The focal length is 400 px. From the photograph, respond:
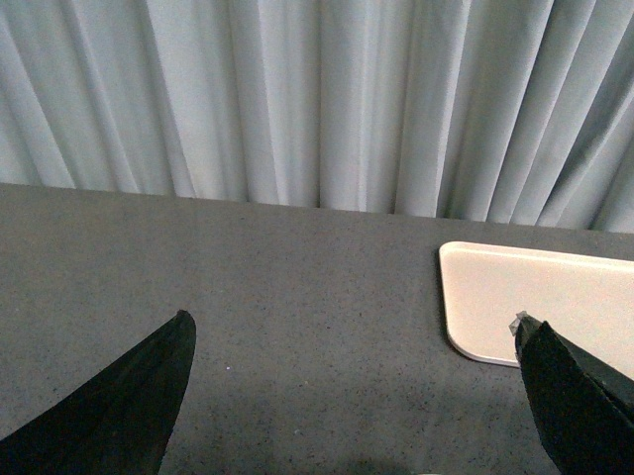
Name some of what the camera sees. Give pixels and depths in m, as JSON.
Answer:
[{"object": "plate", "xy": [534, 296], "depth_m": 0.497}]

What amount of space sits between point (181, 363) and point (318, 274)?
1.452 feet

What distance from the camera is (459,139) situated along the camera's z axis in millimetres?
629

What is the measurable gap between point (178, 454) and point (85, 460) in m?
0.294

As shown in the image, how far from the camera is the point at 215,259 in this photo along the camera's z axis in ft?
1.836

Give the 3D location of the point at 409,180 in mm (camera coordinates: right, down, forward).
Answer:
(154, -104, 656)

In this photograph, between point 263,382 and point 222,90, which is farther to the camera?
point 222,90

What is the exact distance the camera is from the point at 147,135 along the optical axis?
0.685m

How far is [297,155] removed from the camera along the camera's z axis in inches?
26.99

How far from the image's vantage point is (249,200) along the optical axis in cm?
74.4

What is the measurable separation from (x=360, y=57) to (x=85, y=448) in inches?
22.71

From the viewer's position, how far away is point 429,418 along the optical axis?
34.3cm

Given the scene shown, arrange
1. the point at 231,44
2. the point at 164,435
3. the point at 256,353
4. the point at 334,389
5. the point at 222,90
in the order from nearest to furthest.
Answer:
the point at 164,435, the point at 334,389, the point at 256,353, the point at 231,44, the point at 222,90

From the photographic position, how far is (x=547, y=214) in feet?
2.148

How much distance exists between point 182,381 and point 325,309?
0.382 metres

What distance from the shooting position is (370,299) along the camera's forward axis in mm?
487

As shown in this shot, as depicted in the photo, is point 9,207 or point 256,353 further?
point 9,207

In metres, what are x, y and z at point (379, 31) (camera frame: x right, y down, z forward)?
(0.088, -0.297, 0.550)
